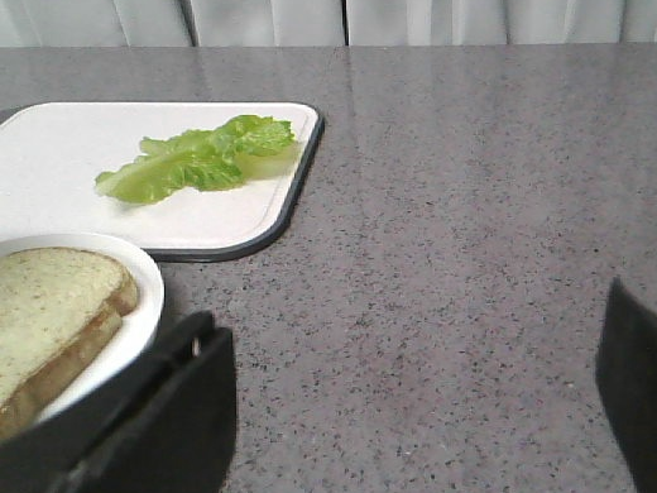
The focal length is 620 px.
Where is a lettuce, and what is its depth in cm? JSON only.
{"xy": [206, 161], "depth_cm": 50.2}
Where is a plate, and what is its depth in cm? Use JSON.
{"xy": [135, 334], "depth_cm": 35.5}
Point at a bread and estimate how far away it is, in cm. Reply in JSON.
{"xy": [66, 297], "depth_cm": 36.4}
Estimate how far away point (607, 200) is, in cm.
47.4
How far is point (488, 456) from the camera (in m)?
0.295
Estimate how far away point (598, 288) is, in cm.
39.0
